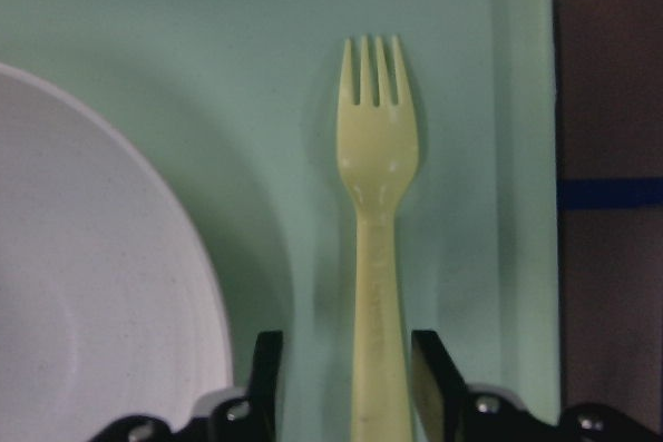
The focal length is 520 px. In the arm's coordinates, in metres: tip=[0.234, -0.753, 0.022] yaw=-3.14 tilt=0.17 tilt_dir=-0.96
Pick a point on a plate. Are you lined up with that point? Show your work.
Plate: pixel (89, 318)
Where the gripper would land: (347, 357)
Error right in the picture: about -0.089 m
Error up in the picture: about 0.011 m
Picture right, in the arm's axes = (cos(yaw), sin(yaw)) = (cos(-3.14), sin(-3.14)) = (-1.000, -0.002)
Picture up, in the arm's axes = (-sin(yaw), cos(yaw)) = (0.002, -1.000)
Move = error right * picture right + error up * picture up = -0.089 * (-1.000, -0.002) + 0.011 * (0.002, -1.000) = (0.089, -0.011) m
New position = tip + move = (0.234, -0.753) + (0.089, -0.011) = (0.323, -0.764) m
Length of the move = sqrt(0.089^2 + (-0.011)^2) = 0.090 m
Lined up (within 0.02 m)? 0.090 >= 0.02, so no
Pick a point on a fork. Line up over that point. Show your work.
Fork: pixel (377, 136)
Where the gripper would land: (347, 357)
Error right in the picture: about 0.011 m
Error up in the picture: about 0.071 m
Picture right, in the arm's axes = (cos(yaw), sin(yaw)) = (cos(-3.14), sin(-3.14)) = (-1.000, -0.002)
Picture up, in the arm's axes = (-sin(yaw), cos(yaw)) = (0.002, -1.000)
Move = error right * picture right + error up * picture up = 0.011 * (-1.000, -0.002) + 0.071 * (0.002, -1.000) = (-0.011, -0.071) m
New position = tip + move = (0.234, -0.753) + (-0.011, -0.071) = (0.223, -0.824) m
Length of the move = sqrt((-0.011)^2 + (-0.071)^2) = 0.072 m
Lined up to begin with (within 0.02 m)? 0.072 >= 0.02, so no
